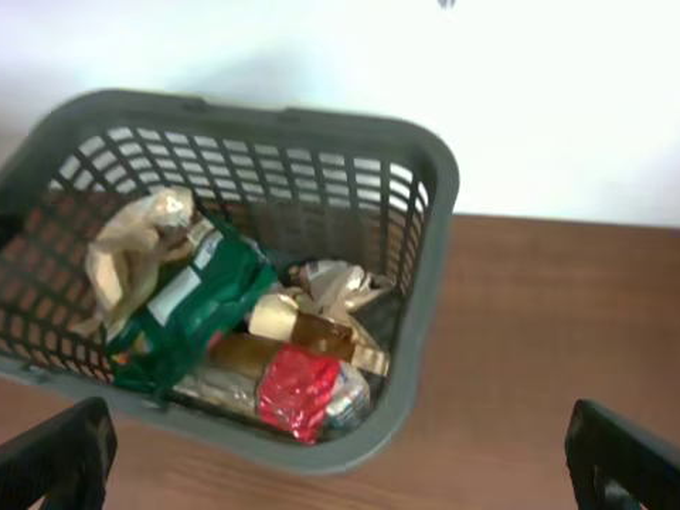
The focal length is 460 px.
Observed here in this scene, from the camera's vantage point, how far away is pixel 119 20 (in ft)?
1.651

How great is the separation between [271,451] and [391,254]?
1.046ft

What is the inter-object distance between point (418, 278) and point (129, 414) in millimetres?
225

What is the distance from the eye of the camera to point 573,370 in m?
0.562

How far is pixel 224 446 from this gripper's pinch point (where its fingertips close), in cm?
23.2

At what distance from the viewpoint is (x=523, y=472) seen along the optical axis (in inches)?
20.17

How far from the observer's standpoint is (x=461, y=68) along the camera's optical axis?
1.587ft

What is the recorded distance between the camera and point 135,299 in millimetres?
500

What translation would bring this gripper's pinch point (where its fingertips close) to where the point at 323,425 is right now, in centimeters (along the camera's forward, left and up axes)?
(37.7, 1.7, -14.1)

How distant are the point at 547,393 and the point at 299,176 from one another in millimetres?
391

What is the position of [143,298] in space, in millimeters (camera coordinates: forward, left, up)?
(502, 214, -47)

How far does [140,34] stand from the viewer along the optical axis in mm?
514

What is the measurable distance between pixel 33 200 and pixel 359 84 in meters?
0.369

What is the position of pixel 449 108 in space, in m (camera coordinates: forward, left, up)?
(0.531, -0.127, 0.170)

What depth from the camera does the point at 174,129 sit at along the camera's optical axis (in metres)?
0.497

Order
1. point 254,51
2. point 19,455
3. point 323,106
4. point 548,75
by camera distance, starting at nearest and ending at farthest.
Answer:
point 19,455 → point 548,75 → point 254,51 → point 323,106

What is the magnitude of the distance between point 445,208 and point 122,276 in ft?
1.128

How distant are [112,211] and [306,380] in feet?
1.058

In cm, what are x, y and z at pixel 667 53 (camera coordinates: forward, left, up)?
(43.0, -31.1, 19.2)

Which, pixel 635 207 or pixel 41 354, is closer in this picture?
pixel 41 354

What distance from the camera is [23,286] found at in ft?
1.545

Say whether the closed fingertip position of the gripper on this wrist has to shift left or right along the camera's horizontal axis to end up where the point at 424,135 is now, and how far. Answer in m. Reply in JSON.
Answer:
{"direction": "right", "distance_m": 0.076}

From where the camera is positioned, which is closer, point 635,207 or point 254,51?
point 254,51

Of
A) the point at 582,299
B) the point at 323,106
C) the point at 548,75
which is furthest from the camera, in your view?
the point at 582,299

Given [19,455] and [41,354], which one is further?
[41,354]

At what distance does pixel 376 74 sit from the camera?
507 millimetres

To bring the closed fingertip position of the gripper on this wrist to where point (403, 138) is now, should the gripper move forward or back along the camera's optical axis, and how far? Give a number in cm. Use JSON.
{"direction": "forward", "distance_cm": 32.1}
